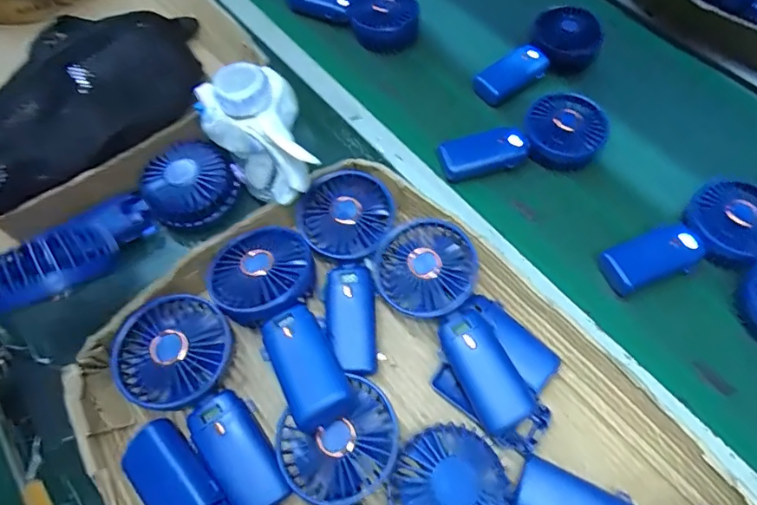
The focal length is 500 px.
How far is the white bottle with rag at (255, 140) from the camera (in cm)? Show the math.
Edge pixels: (218, 69), (308, 189)
Real size ≈ 13.4 cm
Apparent size = √((308 - 218)² + (189 - 69)²) = 150 px
Depth = focal length × real size / apparent size = 500 × 13.4 / 150 = 44.7 cm
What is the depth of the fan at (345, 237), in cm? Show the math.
Edge pixels: (347, 169), (347, 371)
Real size ≈ 18.2 cm
Apparent size = 371 - 169 = 202 px
Depth = focal length × real size / apparent size = 500 × 18.2 / 202 = 45.0 cm
